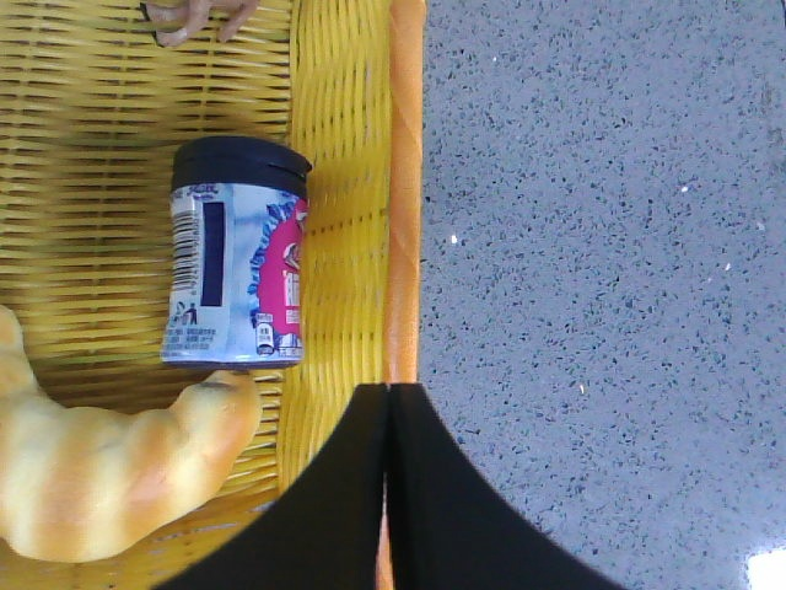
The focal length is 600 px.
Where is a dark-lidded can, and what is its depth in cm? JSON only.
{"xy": [238, 203], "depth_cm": 20.6}
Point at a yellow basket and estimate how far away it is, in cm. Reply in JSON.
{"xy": [317, 76], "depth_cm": 24.7}
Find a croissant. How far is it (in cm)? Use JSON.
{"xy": [93, 478], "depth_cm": 19.3}
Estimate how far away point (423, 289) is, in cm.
27.3
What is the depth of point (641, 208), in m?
0.301
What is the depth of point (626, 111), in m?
0.305
